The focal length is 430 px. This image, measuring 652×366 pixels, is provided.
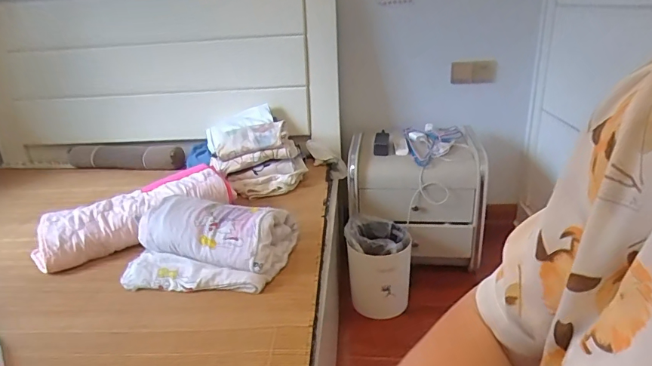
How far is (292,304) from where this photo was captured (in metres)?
0.889

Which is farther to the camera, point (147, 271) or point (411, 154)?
point (411, 154)

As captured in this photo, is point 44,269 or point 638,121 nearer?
point 638,121

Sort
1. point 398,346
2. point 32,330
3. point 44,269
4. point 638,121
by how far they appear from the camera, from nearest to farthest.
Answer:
point 638,121
point 32,330
point 44,269
point 398,346

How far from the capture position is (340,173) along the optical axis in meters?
1.684

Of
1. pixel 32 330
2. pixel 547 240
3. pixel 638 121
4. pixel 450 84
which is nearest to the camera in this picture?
pixel 638 121

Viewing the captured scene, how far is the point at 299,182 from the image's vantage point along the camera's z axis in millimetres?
1505

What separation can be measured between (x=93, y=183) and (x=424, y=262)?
131.3 cm

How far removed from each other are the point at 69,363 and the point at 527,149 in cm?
181.5

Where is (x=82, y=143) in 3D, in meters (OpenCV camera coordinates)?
(-1.103, -0.181, 1.927)

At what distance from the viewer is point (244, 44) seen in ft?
5.675

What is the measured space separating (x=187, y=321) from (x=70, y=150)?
1.356m

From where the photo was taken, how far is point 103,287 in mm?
1011

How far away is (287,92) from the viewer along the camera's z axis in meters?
1.833

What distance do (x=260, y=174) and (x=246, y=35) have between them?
0.623 meters

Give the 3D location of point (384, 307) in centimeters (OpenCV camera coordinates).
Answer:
(19.0, 40.6, 140.9)

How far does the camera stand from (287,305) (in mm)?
888

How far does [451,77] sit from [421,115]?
20.1 cm

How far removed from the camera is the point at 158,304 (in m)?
0.956

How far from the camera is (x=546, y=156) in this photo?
1911mm

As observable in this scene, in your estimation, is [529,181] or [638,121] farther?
[529,181]

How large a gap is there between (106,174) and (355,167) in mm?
1019

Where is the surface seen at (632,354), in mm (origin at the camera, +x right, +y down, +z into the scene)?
(163, 91, 234)
